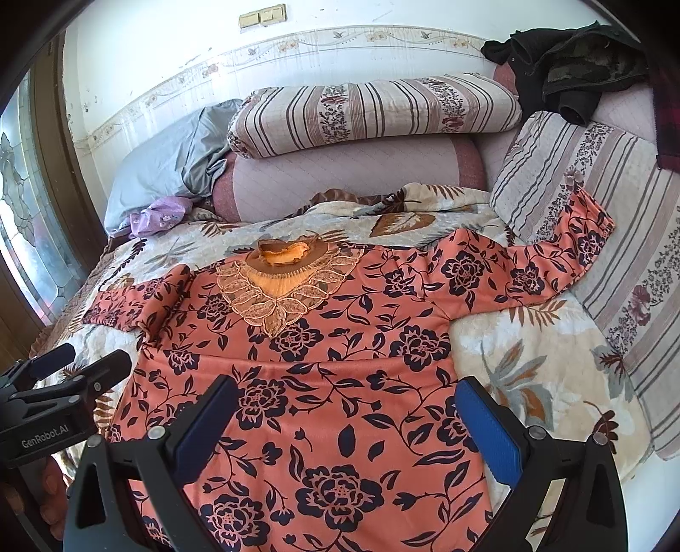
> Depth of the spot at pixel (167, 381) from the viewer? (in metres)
0.303
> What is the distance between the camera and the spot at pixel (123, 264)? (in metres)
0.592
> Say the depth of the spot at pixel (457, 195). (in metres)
0.593
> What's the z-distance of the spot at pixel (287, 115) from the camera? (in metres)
0.475
